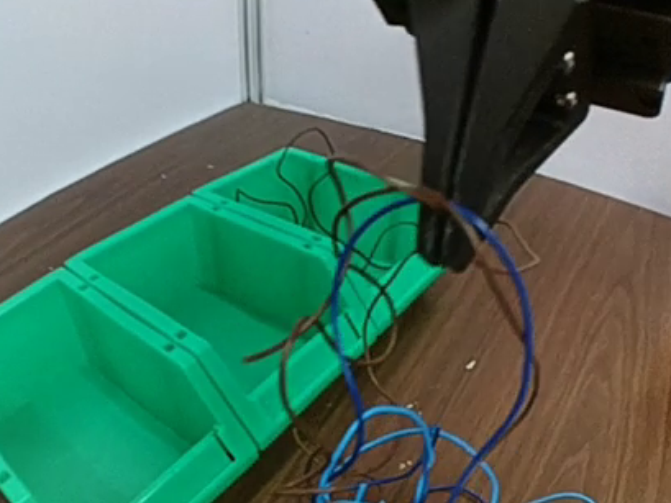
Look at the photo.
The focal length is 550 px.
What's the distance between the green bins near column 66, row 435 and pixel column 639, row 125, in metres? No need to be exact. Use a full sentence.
The Euclidean distance from the green bins near column 66, row 435 to pixel column 639, row 125 measures 0.70 m.
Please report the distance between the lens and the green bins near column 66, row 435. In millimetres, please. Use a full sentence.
Relative to the camera, the green bins near column 66, row 435 sits at a depth of 319 mm.
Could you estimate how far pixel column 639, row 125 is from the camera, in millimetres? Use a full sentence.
Pixel column 639, row 125 appears at a camera distance of 620 mm.
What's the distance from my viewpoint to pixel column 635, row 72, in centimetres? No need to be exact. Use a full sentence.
The estimated depth of pixel column 635, row 72 from the camera is 15 cm.
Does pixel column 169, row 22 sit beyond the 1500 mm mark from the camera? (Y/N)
N.
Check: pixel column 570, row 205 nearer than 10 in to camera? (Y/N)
N.
